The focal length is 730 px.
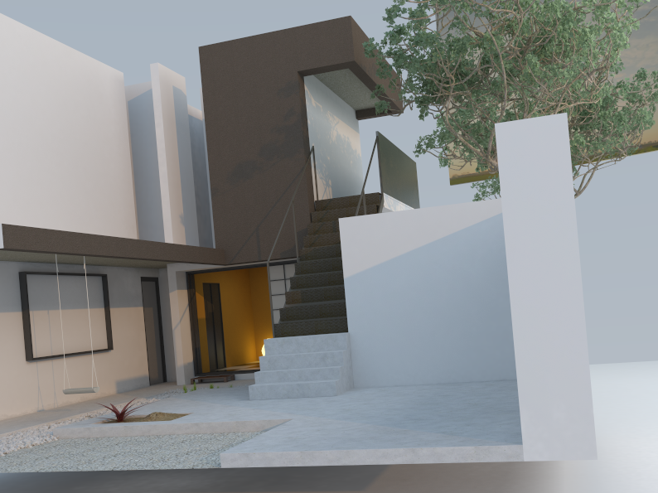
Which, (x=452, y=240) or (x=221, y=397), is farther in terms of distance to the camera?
(x=221, y=397)

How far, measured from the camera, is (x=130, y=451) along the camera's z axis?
6811 mm

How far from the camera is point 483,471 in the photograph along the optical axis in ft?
24.2

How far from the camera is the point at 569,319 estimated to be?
4905mm

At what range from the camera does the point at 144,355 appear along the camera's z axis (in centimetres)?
1338

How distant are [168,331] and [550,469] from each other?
28.6 feet

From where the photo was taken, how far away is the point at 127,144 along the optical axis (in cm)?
1373

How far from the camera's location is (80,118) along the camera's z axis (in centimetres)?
1251

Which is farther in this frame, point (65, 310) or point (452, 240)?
point (65, 310)

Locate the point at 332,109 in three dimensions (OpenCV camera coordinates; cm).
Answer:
(8, -256, 1404)

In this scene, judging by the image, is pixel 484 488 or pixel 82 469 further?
pixel 484 488

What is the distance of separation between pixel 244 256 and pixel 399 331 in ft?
13.1

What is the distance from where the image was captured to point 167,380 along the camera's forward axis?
14.0 meters

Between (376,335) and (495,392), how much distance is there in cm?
207

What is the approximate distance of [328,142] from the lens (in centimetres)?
1356

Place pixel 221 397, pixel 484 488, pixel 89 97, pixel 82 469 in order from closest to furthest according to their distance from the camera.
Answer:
pixel 82 469, pixel 484 488, pixel 221 397, pixel 89 97

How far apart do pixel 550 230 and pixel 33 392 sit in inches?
329

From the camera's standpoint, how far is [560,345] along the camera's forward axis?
4915mm

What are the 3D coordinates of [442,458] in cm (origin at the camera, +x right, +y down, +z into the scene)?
(81, 152, 512)

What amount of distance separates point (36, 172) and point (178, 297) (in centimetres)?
324

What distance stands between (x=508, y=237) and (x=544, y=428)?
134cm

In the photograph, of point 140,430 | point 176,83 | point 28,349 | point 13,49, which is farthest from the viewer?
point 176,83

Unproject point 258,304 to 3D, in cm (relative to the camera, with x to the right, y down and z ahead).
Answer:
(-154, 128, 1608)
